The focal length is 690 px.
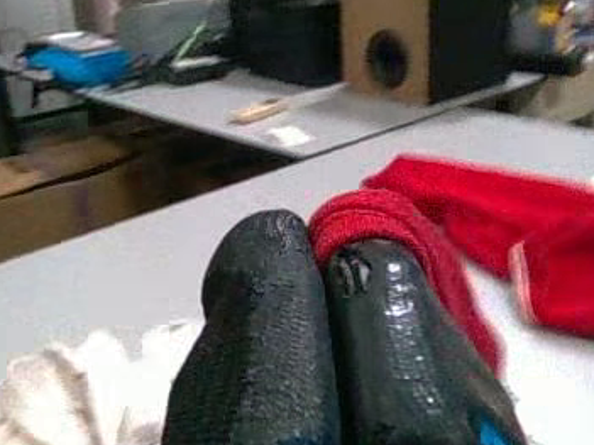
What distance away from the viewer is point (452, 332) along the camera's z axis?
0.230 feet

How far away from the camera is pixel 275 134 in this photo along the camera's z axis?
1164 millimetres

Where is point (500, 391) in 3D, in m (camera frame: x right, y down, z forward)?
(0.019, 0.016, 0.066)

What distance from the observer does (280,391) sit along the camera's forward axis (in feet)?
0.201

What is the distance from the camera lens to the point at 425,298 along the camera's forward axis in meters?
0.074

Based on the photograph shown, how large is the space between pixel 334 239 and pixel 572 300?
0.560 m

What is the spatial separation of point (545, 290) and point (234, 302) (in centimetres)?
58.3

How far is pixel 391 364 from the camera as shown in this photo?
0.214 feet

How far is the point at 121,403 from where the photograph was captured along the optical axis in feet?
1.218

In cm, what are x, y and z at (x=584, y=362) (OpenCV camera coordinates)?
(22.5, 11.0, 55.6)

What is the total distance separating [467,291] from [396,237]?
2.4cm

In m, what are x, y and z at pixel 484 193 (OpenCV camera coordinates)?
(0.210, -0.033, 0.782)

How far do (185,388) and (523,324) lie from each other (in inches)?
23.05

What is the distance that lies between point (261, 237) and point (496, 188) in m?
0.744

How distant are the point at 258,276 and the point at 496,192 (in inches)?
29.32

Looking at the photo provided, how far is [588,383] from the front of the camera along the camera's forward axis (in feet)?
1.752

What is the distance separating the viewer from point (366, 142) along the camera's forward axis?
1.120m

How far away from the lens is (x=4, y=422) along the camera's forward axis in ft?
1.219
